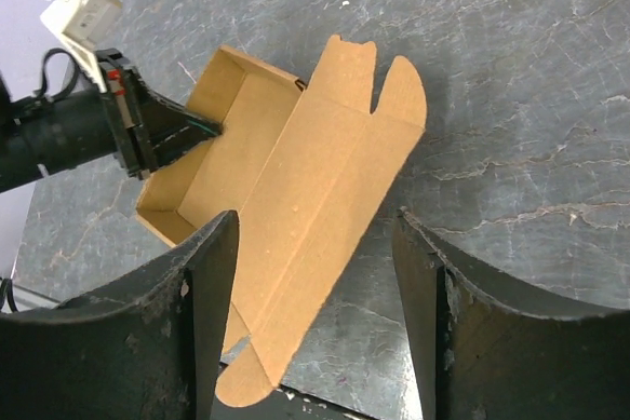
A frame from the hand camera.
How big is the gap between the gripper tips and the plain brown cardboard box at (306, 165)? Around 0.161 meters.
